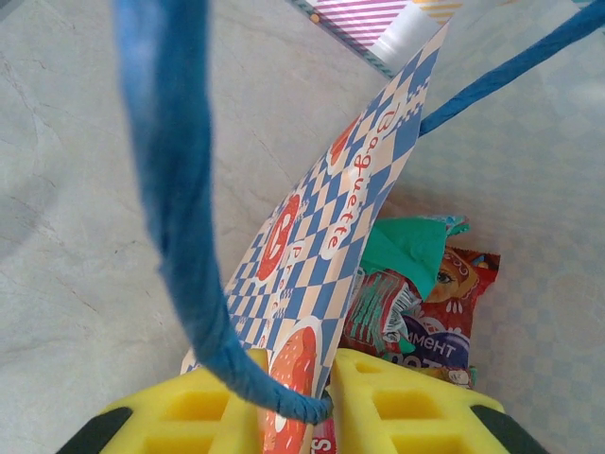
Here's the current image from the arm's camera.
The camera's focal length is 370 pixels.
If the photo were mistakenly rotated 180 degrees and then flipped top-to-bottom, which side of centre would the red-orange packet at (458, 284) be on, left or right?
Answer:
Left.
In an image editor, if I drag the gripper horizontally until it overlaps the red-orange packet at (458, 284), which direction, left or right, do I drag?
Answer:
Right.
